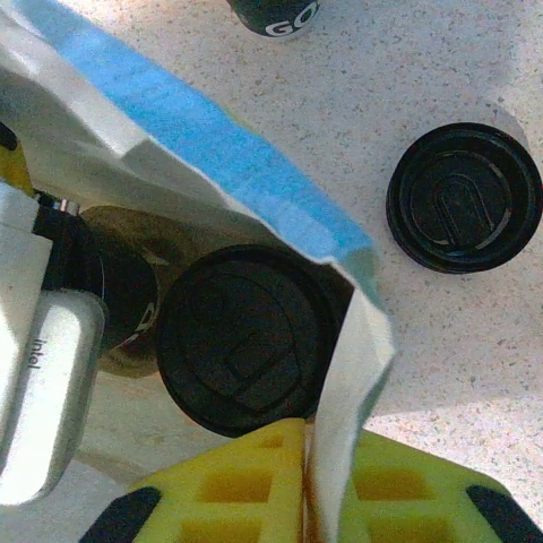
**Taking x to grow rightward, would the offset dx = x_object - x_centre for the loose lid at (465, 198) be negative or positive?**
positive

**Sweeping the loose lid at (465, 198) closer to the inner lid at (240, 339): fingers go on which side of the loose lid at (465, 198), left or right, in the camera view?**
right

